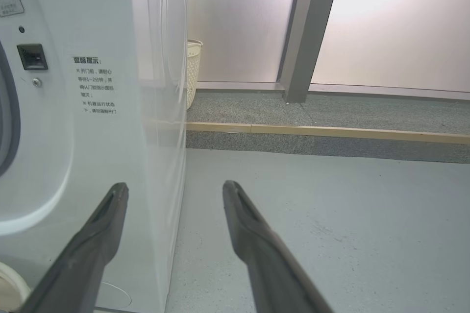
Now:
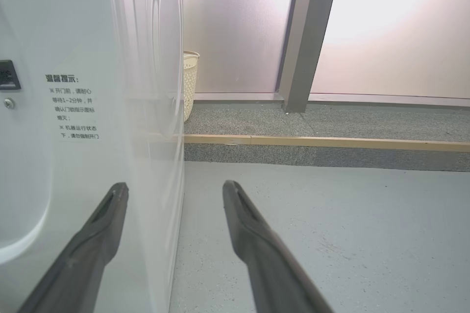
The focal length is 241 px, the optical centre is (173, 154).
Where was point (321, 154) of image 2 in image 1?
[318, 143]
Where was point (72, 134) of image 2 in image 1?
[93, 110]
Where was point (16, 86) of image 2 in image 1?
[44, 67]
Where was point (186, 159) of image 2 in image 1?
[188, 146]
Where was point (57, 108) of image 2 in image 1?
[81, 86]
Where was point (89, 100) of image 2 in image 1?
[109, 80]
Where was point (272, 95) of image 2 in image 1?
[274, 85]
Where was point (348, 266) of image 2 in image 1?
[338, 247]
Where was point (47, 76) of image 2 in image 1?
[74, 58]
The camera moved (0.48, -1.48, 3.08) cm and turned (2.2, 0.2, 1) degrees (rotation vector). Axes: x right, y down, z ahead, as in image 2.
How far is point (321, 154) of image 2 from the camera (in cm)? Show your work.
In image 1: (318, 143)
Lens distortion: small
Without the rotation = (318, 143) rotated by (-2.2, -0.2, -1) degrees = (317, 150)
Parallax in x = 317 − 321 = -4 px, too small to triangulate
Depth ≈ 86.9 cm
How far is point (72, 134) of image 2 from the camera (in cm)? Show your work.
In image 1: (93, 110)
Lens distortion: small
Without the rotation = (93, 110) rotated by (-2.2, -0.2, -1) degrees = (92, 121)
Parallax in x = 92 − 72 = 20 px
Pixels from centre = 92 − 173 = -81 px
Depth = (focal length × move right − pixels from centre × move ahead) ÷ parallax = (241 × 0.48 − (-81) × 3.08) ÷ 20 = (115.68 − (-249.48)) ÷ 20 = 365.16 ÷ 20 = 18.3 cm
